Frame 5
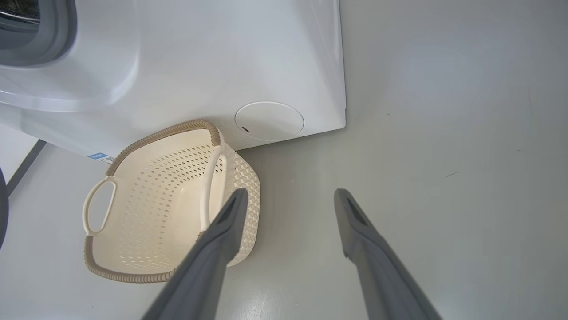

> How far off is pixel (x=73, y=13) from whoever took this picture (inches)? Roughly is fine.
8 inches
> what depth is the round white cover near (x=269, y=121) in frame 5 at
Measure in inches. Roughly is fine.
13 inches
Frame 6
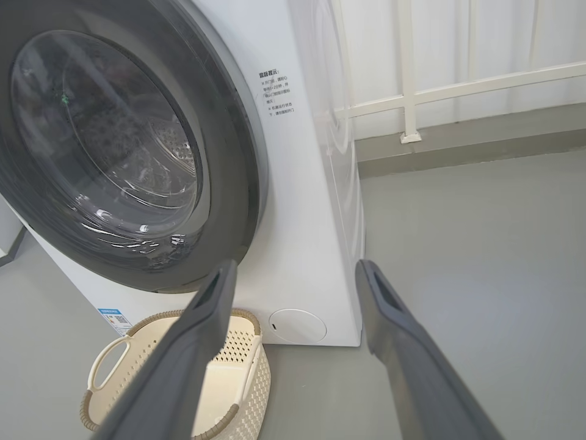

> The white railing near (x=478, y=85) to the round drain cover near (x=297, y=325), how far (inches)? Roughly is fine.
39 inches
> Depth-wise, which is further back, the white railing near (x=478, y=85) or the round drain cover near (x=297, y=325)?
the white railing
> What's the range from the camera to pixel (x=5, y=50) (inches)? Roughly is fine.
13 inches
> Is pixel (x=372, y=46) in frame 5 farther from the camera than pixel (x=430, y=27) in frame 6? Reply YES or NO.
NO
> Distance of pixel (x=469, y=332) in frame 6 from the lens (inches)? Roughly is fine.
21 inches
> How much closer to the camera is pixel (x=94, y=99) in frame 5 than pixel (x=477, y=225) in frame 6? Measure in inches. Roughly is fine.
18 inches
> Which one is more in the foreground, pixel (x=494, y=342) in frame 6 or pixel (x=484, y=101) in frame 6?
pixel (x=494, y=342) in frame 6
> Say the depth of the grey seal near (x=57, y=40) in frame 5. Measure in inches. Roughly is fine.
9 inches
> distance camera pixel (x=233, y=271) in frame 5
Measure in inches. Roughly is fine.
14 inches
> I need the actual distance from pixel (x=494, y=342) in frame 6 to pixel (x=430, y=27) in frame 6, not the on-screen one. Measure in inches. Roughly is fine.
36 inches
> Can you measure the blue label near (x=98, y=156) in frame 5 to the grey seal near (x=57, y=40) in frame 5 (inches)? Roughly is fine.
13 inches
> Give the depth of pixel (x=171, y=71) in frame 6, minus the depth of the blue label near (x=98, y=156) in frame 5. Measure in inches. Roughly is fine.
-7 inches
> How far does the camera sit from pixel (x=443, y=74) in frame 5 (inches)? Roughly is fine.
13 inches
